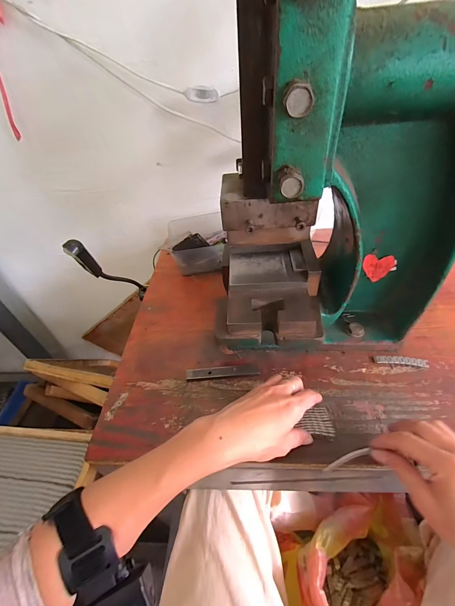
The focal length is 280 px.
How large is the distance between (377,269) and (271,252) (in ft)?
0.472

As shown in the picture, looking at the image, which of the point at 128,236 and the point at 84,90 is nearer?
the point at 84,90

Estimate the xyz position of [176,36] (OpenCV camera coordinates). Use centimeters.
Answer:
(-7.6, -39.8, 41.7)

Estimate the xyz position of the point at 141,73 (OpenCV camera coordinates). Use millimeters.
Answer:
(-141, -375, 456)

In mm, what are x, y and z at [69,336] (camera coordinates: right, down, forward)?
(-581, 121, 1024)

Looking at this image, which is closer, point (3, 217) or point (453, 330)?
point (453, 330)

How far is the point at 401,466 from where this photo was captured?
0.258m

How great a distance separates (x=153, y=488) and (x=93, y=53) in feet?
2.020

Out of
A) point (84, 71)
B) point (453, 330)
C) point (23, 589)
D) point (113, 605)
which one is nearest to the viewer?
point (23, 589)

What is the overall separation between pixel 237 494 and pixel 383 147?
0.484 metres

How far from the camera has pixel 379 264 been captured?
368mm

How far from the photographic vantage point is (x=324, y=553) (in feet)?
1.425

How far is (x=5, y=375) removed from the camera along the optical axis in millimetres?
1181

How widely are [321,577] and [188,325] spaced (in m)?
0.421

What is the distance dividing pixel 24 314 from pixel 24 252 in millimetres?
196

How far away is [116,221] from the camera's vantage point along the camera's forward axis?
0.690 metres

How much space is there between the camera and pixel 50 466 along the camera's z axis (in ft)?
1.600

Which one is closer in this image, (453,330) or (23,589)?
(23,589)

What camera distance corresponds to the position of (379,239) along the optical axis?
1.123ft

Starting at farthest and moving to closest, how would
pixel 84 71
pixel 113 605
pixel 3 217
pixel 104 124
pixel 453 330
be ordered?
pixel 3 217
pixel 104 124
pixel 84 71
pixel 453 330
pixel 113 605

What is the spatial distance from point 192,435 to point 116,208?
59.2cm

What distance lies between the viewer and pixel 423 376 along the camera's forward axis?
1.204 ft

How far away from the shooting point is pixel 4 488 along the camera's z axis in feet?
1.527
